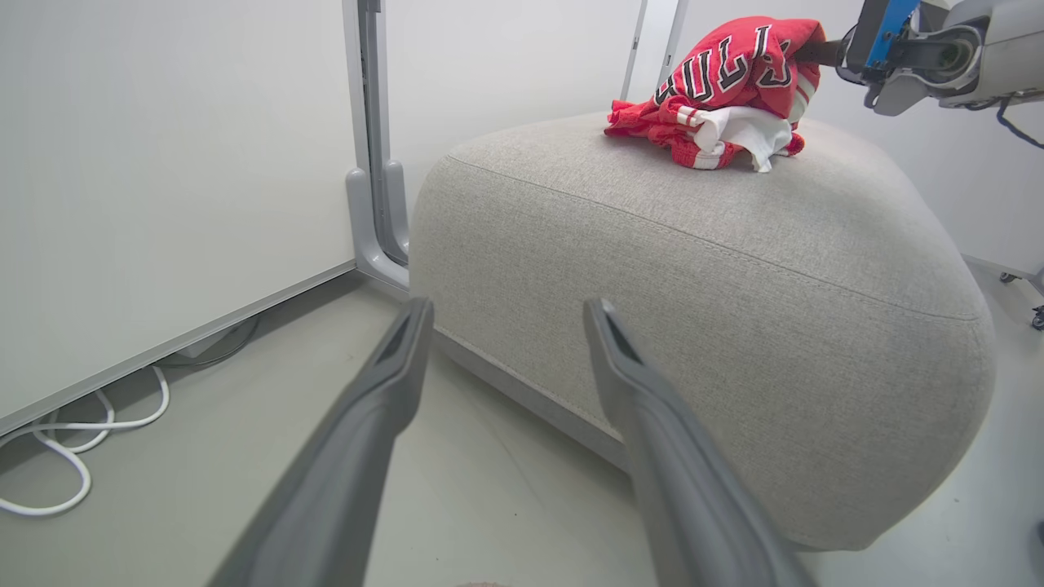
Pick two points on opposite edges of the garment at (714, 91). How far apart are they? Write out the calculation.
True size ≈ 12.5 cm
Opposite edges: (709, 168), (719, 27)
Size in the image = √((719 - 709)² + (168 - 27)²) = 141 px
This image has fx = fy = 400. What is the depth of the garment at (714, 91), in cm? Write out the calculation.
Distance = focal length × true size / size in the image = 400 × 12.5 / 141 = 35.5 cm
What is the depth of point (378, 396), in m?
0.07
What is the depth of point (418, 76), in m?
0.70
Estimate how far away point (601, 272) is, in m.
0.35
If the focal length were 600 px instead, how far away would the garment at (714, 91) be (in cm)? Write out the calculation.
Distance = focal length × true size / size in the image = 600 × 12.5 / 141 = 53.2 cm
